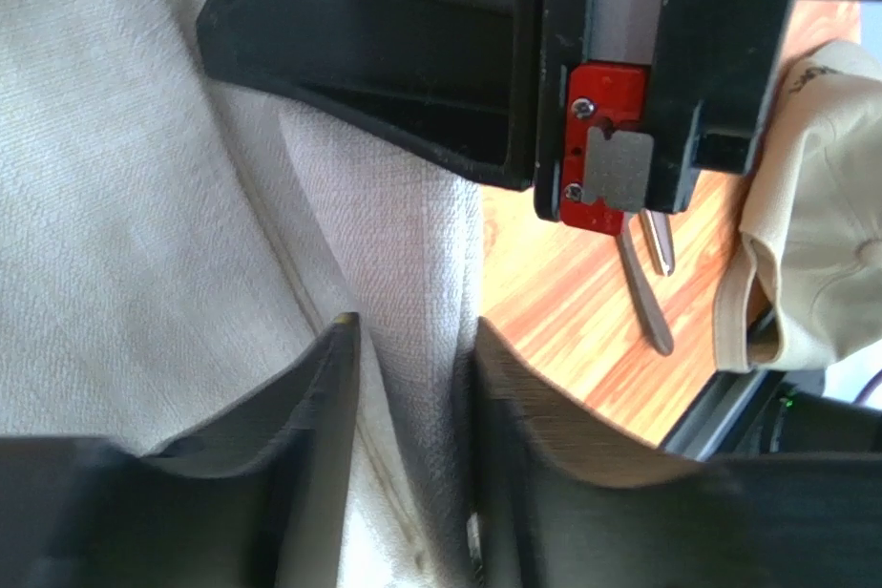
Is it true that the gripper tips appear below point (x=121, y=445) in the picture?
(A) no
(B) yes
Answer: (A)
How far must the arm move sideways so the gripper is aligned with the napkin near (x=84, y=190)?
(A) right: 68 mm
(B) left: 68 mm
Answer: (B)
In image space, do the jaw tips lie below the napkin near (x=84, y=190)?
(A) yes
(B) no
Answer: (A)
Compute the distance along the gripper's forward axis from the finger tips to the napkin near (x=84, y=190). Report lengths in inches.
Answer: 0.4 in
